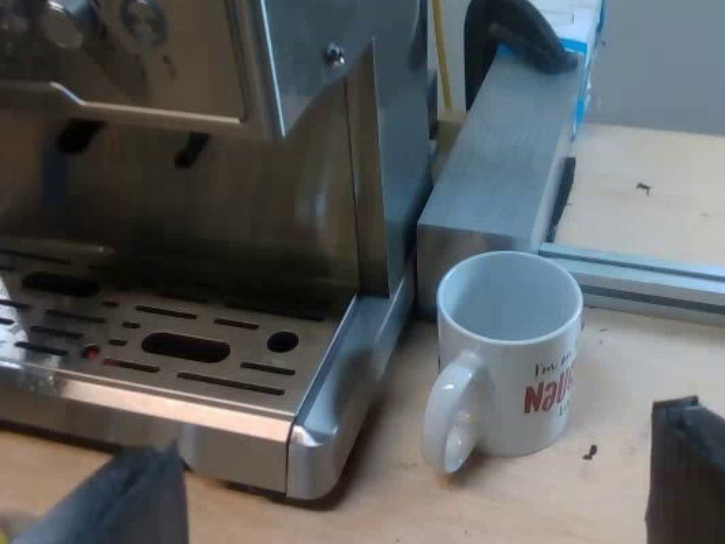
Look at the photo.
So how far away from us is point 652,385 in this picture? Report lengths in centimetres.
53.0
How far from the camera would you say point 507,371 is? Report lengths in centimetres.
44.5
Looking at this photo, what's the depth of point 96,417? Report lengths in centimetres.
48.7
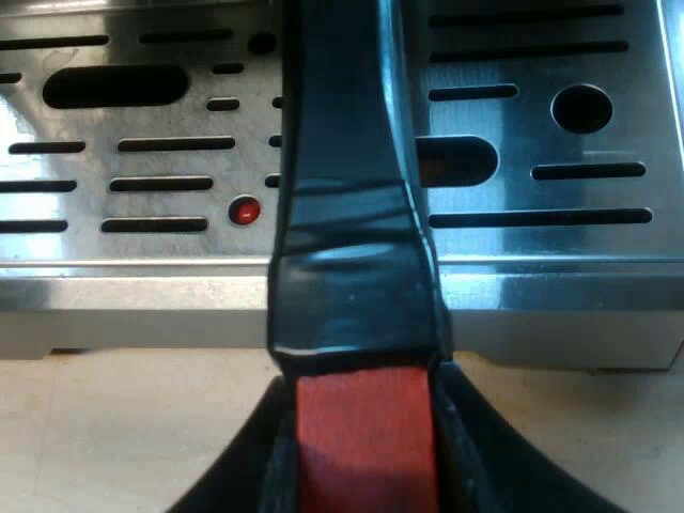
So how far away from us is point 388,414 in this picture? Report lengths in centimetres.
9.0
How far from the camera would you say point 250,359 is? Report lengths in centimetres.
25.8
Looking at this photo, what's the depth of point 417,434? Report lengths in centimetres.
8.9
